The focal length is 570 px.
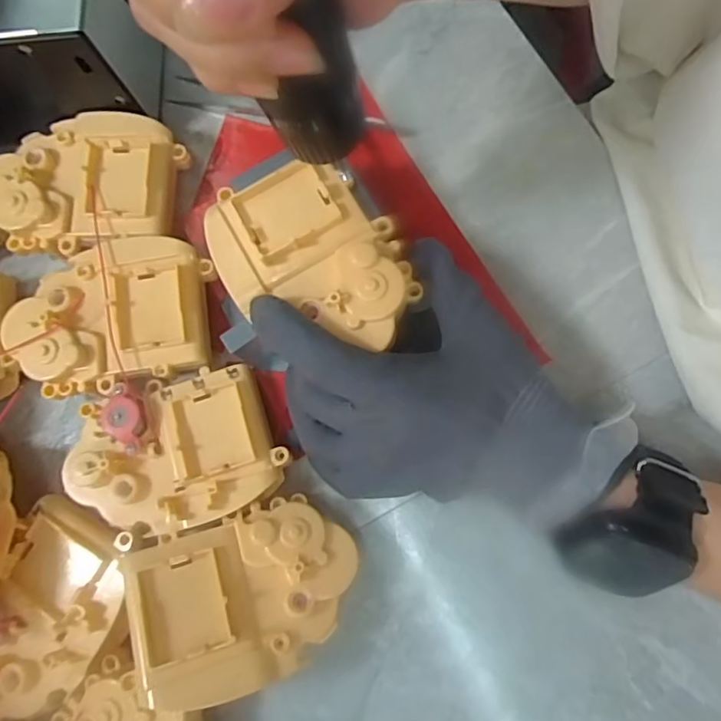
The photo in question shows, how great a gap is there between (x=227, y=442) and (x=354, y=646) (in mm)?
115

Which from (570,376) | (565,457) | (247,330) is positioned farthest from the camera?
(570,376)

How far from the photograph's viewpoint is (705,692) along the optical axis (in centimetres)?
25.6

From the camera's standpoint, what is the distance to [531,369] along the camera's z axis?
0.24 m

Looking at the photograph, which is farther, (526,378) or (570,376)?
(570,376)

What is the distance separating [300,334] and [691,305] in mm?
191

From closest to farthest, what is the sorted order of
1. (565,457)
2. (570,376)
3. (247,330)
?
(565,457) → (247,330) → (570,376)

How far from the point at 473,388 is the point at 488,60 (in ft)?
0.65

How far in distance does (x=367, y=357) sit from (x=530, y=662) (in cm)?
16.5

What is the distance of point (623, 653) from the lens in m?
0.26

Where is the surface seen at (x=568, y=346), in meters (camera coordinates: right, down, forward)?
(0.105, -0.007, 0.288)

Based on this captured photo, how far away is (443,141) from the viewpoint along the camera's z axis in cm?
31.7

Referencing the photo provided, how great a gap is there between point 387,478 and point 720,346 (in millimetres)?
165

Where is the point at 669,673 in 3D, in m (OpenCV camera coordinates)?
(0.140, 0.141, 0.259)

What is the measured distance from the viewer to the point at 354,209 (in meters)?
0.25

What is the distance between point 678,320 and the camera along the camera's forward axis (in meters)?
0.27

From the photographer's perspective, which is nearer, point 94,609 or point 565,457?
point 565,457

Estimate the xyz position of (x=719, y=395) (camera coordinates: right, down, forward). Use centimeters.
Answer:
(16.3, 1.6, 26.0)

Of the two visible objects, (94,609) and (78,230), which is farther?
(78,230)

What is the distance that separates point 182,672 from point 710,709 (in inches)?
9.04

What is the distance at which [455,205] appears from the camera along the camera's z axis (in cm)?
30.8

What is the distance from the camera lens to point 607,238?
298mm

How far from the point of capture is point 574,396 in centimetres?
28.3
